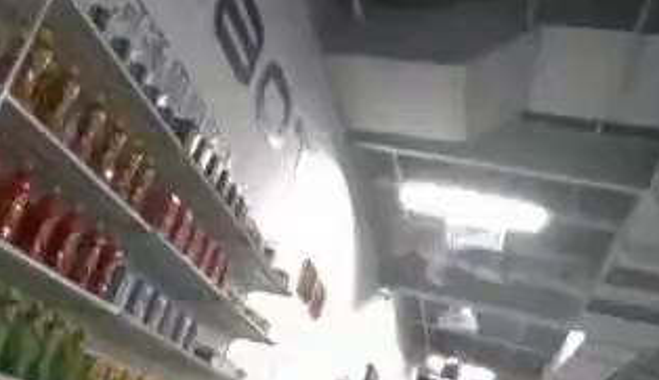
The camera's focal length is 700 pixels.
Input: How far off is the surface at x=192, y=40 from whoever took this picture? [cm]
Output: That's 316.3 cm.
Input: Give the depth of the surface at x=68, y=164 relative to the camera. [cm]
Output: It's 194.7 cm away.
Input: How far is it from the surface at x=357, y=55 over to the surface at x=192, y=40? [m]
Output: They're about 1.915 m apart.
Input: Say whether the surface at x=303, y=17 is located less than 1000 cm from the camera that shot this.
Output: yes
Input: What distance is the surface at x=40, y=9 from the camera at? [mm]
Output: 1693 mm from the camera.
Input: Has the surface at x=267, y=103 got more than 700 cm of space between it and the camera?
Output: no
